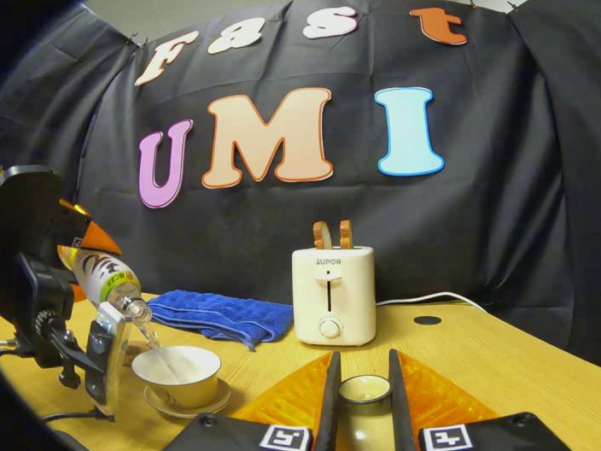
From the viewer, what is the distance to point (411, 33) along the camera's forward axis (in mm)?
680

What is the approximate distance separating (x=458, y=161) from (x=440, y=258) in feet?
0.978

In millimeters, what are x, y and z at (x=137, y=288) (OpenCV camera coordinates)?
(-182, 72, 256)

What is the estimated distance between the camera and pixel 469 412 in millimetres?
61

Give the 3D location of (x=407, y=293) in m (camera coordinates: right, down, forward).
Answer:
(0.273, 0.203, 0.653)

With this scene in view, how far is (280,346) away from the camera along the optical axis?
420 millimetres

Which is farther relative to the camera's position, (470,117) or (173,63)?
(173,63)

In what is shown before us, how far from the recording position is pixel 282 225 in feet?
2.469

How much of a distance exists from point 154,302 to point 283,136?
0.588 metres

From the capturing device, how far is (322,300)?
40.6 cm

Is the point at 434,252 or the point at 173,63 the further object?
the point at 173,63

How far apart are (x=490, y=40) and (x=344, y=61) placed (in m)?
0.559

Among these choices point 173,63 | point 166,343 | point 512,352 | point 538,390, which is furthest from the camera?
point 173,63

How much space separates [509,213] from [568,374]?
532 mm

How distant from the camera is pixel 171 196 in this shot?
2.764ft

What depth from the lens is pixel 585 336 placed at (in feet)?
1.164

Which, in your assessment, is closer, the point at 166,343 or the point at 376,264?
the point at 166,343

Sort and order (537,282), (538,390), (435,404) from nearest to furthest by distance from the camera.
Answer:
(435,404) < (538,390) < (537,282)

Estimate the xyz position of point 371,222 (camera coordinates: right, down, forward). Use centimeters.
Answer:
(18.4, -0.9, 69.3)

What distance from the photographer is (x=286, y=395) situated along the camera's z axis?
9.6 centimetres

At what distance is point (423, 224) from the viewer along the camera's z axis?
0.631 m

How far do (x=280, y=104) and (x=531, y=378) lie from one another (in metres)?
0.894

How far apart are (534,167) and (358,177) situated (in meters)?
0.503
